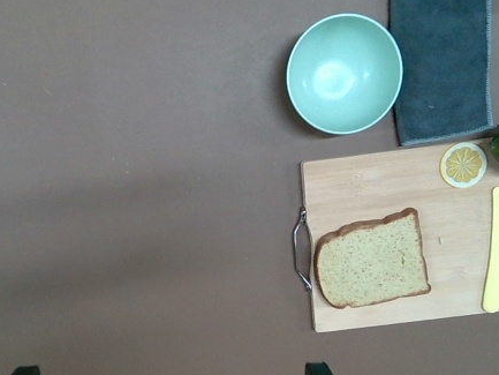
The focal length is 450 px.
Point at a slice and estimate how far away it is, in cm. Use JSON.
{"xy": [369, 263], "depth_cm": 58.2}
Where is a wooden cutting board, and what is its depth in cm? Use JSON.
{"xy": [348, 189], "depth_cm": 57.6}
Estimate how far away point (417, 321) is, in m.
0.612
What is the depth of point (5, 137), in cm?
57.0
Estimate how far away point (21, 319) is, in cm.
61.9
